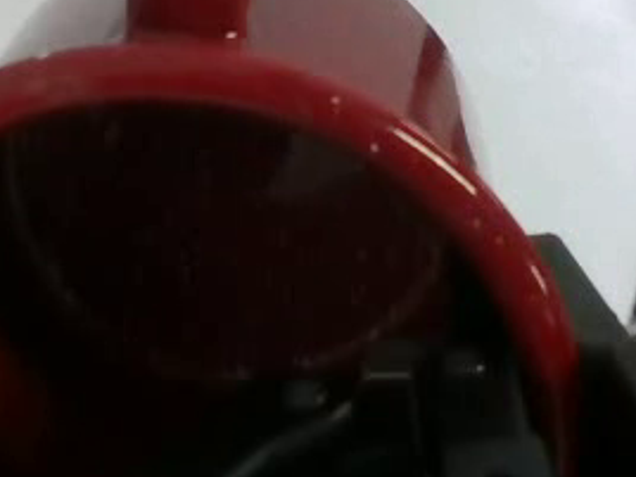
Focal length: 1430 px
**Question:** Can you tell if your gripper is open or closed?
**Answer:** No, it's too dark and unclear

**Question:** Along the viewing direction, how far away is the spot at pixel (459, 10), in millimetres?
**Answer:** about 672 millimeters

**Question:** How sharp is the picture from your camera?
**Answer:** It is rather blurry, with soft edges and little fine detail.

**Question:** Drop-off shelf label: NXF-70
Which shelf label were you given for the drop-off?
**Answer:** NXF-70

**Question:** Depth of the red mug near (155, 321) from the viewer, in millimetres?
**Answer:** about 233 millimeters

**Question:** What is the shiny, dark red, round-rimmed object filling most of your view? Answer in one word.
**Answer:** Mug

**Question:** Which sits closer to the camera, the spot at pixel (509, 342) or the spot at pixel (136, 210), in this frame?
**Answer:** the spot at pixel (509, 342)

